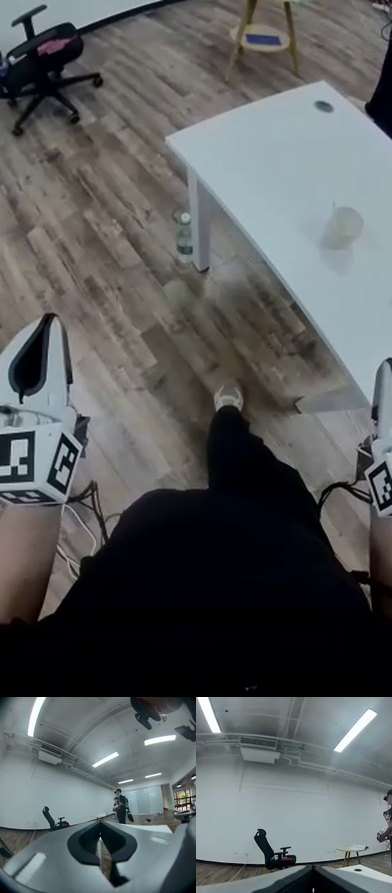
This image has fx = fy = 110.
**Question:** I want to know how far the point at <208, 790> is from the camera. Report lengths in centimetres.
**Answer:** about 273 cm

**Question:** Given 500 cm, is the point at <326, 722> nearer the camera than that? Yes or no?
**Answer:** yes

**Question:** Which is closest to the camera between the point at <343, 739> and the point at <266, 742>?
**Answer:** the point at <343, 739>

**Question:** how far is it the point at <259, 725> to the point at <266, 742>
Report lengths in centimetres.
**Answer:** about 52 cm

**Question:** What's the distance from my viewpoint to the point at <259, 725>, in centimetres?
**Answer:** about 248 cm

